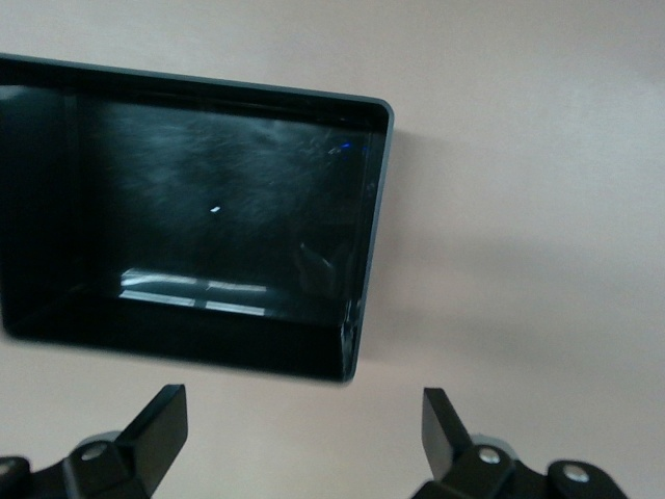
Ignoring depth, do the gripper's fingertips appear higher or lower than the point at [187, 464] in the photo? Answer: higher
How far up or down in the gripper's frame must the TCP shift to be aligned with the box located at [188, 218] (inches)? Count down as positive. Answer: -2.5
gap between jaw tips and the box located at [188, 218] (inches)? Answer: 12.3
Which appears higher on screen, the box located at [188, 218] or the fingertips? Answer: the box located at [188, 218]
